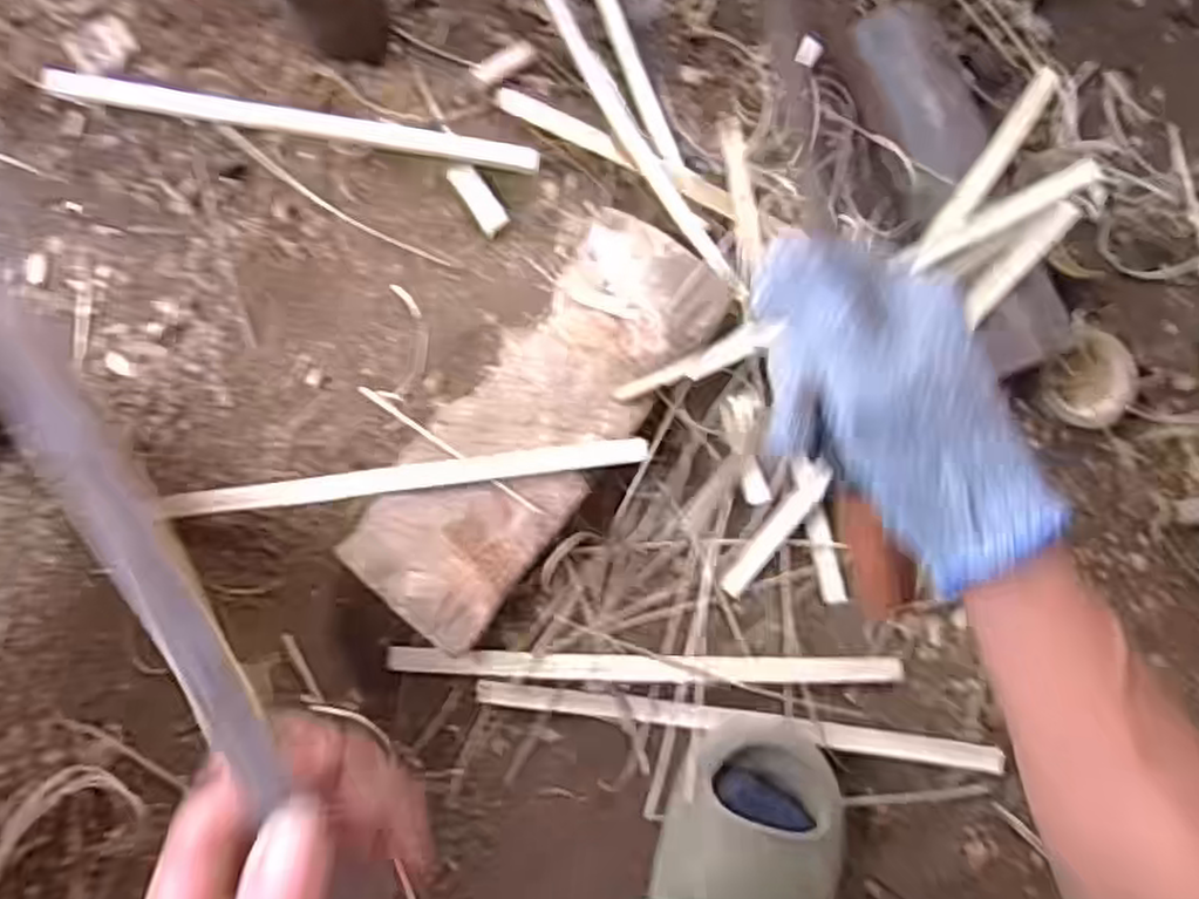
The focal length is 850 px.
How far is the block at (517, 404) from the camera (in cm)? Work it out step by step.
Edges: (675, 241), (391, 613)
True size ≈ 30.8 cm
Size in pixels = sqrt((675 - 391)^2 + (613 - 241)^2) = 468 px
Depth = focal length * true size / size in pixels = 850 * 30.8 / 468 = 55.9 cm
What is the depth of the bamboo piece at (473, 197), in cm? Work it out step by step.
Edges: (456, 165), (501, 233)
True size ≈ 5.9 cm
Size in pixels = sqrt((501 - 456)^2 + (233 - 165)^2) = 82 px
Depth = focal length * true size / size in pixels = 850 * 5.9 / 82 = 61.2 cm
